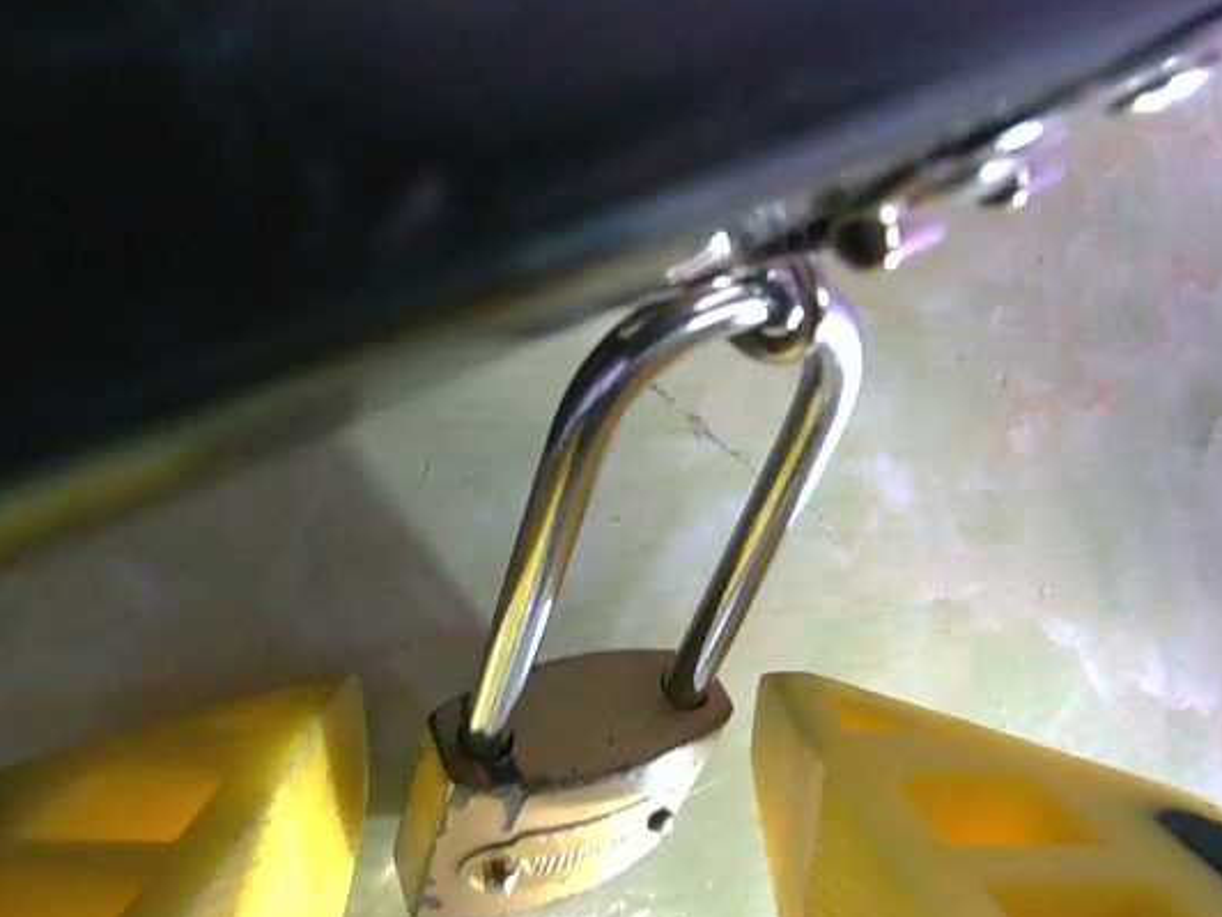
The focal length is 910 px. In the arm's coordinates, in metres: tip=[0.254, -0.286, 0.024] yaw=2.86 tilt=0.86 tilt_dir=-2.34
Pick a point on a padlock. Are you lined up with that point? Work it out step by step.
Padlock: at (552, 787)
Spot straight below the gripper: (556, 660)
Gap right in the picture: about -0.009 m
Gap up in the picture: about -0.010 m
Picture right, in the arm's axes = (cos(yaw), sin(yaw)) = (cos(2.86), sin(2.86)) = (-0.961, 0.278)
Picture up, in the arm's axes = (-sin(yaw), cos(yaw)) = (-0.278, -0.961)
Move = gap right * picture right + gap up * picture up = -0.009 * (-0.961, 0.278) + (-0.010) * (-0.278, -0.961) = (0.011, 0.007) m
Target = tip + move = (0.254, -0.286) + (0.011, 0.007) = (0.265, -0.279) m
Distance to move = sqrt(0.011^2 + 0.007^2) = 0.013 m
Lined up (within 0.02 m)? 0.013 < 0.02, so yes
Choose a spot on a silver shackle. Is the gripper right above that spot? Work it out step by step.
Silver shackle: at (586, 467)
Spot straight below the gripper: (556, 660)
Gap right in the picture: about -0.014 m (measured in the arm's xy plane; from this camera angle, the point appears right of the landing spot)
Gap up in the picture: about 0.017 m
Picture right, in the arm's axes = (cos(yaw), sin(yaw)) = (cos(2.86), sin(2.86)) = (-0.961, 0.278)
Picture up, in the arm's axes = (-sin(yaw), cos(yaw)) = (-0.278, -0.961)
Move = gap right * picture right + gap up * picture up = -0.014 * (-0.961, 0.278) + 0.017 * (-0.278, -0.961) = (0.009, -0.020) m
Target = tip + move = (0.254, -0.286) + (0.009, -0.020) = (0.263, -0.306) m
Distance to move = sqrt(0.009^2 + (-0.020)^2) = 0.022 m
Lined up (within 0.02 m)? 0.022 >= 0.02, so no
